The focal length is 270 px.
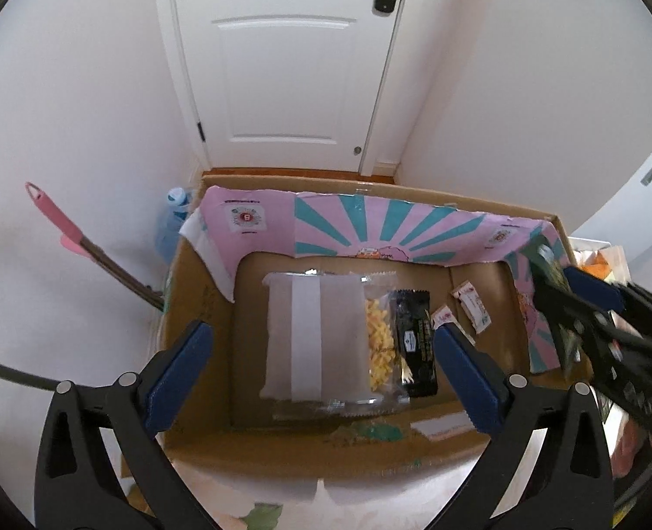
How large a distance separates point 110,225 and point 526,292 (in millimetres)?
934

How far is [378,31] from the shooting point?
63.1 centimetres

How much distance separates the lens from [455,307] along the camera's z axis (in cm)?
24.5

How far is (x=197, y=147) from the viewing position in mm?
1084

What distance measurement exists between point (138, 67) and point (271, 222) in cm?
85.3

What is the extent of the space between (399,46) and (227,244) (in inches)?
37.10

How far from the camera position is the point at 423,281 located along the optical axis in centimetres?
25.2

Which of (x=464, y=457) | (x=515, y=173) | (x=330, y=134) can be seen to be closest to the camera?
(x=464, y=457)

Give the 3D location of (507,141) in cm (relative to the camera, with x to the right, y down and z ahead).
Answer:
(43.2, -28.1, 47.5)

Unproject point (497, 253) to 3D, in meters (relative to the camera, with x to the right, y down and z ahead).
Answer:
(0.184, -0.009, 0.245)

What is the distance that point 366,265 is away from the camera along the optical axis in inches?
9.87

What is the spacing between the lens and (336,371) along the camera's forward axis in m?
0.16

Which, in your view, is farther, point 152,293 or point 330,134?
point 330,134

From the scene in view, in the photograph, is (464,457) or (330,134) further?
(330,134)

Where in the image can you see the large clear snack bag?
(324, 338)

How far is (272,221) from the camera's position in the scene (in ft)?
0.66

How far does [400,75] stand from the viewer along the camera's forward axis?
0.79 meters

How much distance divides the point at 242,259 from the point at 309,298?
0.308 ft
